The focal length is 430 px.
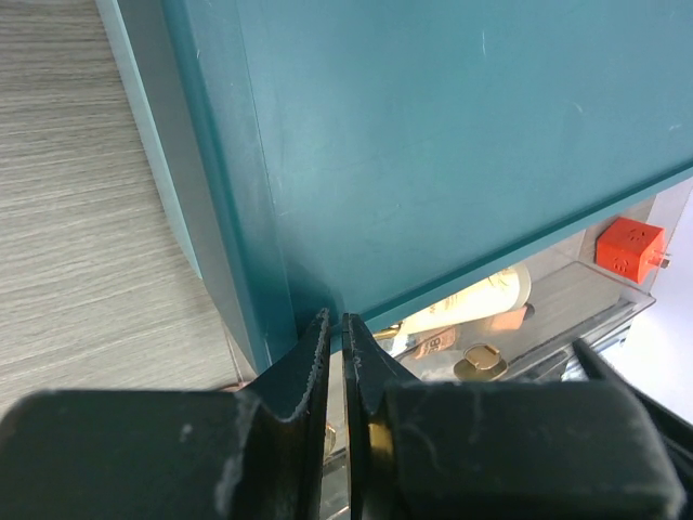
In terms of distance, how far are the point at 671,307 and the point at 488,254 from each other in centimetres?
74.0

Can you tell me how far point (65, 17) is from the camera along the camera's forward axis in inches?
7.96

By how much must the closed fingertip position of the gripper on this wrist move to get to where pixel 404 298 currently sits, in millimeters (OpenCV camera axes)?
(26, -4, 21)

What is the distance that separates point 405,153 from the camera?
0.463 feet

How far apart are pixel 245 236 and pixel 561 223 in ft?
0.56

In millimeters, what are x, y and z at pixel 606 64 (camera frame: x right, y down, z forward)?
(112, -85, 181)

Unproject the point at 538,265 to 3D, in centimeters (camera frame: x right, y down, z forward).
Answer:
(23.7, 0.4, 52.5)

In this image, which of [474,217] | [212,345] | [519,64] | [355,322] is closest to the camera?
[355,322]

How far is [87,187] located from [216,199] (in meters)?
0.17

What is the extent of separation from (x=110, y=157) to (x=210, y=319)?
130 millimetres

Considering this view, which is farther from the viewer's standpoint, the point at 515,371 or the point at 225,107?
the point at 515,371

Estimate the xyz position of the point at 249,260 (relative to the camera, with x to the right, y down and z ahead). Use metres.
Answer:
(-0.027, -0.001, 0.118)

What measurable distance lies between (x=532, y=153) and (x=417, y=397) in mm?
171

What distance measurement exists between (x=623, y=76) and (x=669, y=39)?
0.130ft

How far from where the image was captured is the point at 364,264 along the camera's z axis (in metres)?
0.15

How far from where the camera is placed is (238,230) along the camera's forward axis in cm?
11.2

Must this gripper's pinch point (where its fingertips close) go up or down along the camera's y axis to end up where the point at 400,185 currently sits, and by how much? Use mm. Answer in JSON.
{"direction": "up", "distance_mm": 44}

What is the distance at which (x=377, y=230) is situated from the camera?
0.487ft

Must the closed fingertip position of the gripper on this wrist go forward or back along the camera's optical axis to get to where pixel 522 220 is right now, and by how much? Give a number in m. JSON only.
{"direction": "forward", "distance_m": 0.046}

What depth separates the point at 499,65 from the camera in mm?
148

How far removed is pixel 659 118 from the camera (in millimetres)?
226

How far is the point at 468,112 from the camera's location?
14.9 cm

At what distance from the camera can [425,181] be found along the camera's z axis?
0.496ft

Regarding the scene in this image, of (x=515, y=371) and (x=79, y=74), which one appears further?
(x=515, y=371)

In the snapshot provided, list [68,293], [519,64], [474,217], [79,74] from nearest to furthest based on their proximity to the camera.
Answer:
[519,64], [474,217], [79,74], [68,293]

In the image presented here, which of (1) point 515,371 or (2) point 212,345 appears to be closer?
(2) point 212,345

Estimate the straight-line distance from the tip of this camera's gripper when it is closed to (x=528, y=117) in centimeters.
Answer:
10.8
